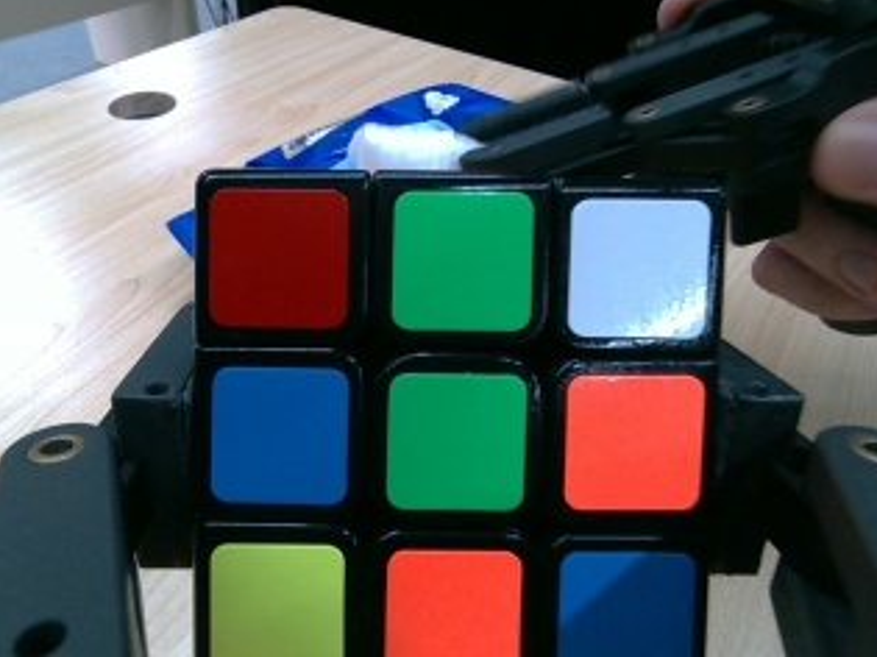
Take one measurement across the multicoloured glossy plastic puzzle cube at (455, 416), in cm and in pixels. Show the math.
True size ≈ 6.2 cm
Edges: (192, 411), (710, 422)
Apparent size = sqrt((710 - 192)^2 + (422 - 411)^2) = 518 px
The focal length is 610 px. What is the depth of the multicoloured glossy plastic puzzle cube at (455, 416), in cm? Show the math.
Depth = focal length * true size / apparent size = 610 * 6.2 / 518 = 7.3 cm
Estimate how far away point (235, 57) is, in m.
0.52
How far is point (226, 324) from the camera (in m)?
0.07
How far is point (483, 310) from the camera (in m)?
0.07
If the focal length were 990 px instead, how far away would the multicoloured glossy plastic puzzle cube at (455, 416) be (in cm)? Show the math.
Depth = focal length * true size / apparent size = 990 * 6.2 / 518 = 11.8 cm
